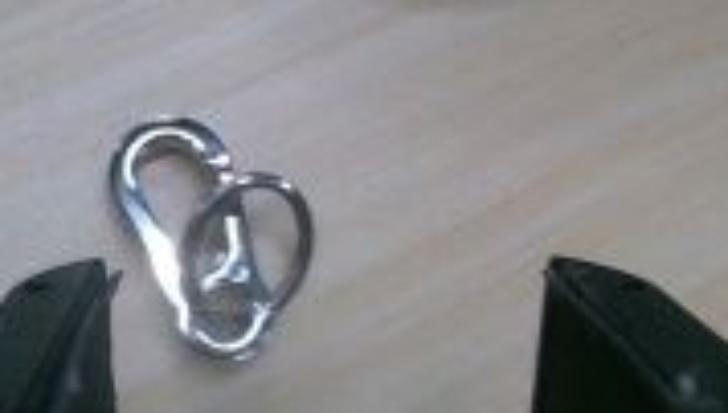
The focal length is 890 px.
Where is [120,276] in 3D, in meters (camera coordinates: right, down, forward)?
(-0.044, 0.012, 0.154)

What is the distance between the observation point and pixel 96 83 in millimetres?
168

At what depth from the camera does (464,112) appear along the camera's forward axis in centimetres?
19.8

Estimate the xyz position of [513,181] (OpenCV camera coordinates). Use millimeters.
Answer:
(31, -5, 198)

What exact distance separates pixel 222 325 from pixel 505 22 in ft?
0.313

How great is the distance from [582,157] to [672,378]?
0.424 feet

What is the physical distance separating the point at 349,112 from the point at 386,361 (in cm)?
5.2

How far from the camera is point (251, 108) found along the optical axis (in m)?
0.179

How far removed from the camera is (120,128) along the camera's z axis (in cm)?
16.8

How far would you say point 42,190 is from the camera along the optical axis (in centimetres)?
15.9

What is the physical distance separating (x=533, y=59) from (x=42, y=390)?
0.157 meters

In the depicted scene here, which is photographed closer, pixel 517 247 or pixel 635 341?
pixel 635 341

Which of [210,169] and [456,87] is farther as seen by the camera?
[456,87]

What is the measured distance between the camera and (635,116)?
8.46 inches

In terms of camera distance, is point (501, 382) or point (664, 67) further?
point (664, 67)

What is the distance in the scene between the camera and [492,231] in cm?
19.3

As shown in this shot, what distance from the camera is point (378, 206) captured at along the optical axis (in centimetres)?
18.5

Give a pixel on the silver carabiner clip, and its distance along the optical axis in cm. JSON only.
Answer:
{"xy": [206, 231], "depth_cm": 16.9}
